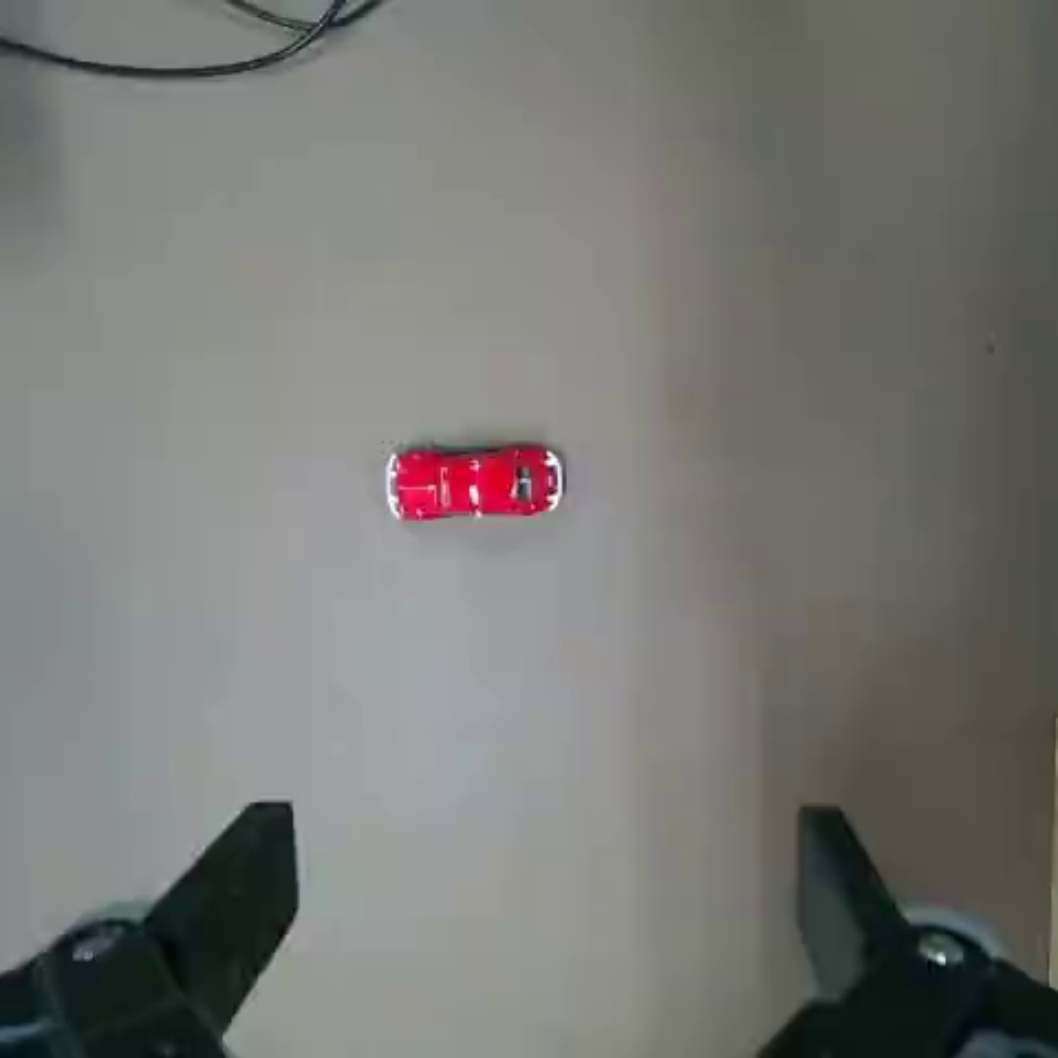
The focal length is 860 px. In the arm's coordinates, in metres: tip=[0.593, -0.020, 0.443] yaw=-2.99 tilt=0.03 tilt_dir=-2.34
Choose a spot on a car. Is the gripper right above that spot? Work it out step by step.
Car: pixel (472, 486)
Where the gripper would land: (581, 544)
Error right in the image ≈ -0.071 m
Error up in the image ≈ 0.042 m
Image right, in the arm's axes = (cos(yaw), sin(yaw)) = (cos(-2.99), sin(-2.99)) = (-0.989, -0.151)
Image up, in the arm's axes = (-sin(yaw), cos(yaw)) = (0.151, -0.989)
Move = error right × image right + error up × image up = -0.071 × (-0.989, -0.151) + 0.042 × (0.151, -0.989) = (0.077, -0.031) m
Goal = tip + move = (0.593, -0.020) + (0.077, -0.031) = (0.670, -0.051) m
Length of the move = √(0.077² + (-0.031)²) = 0.083 m
Lined up (within 0.02 m)? 0.083 ≥ 0.02, so no
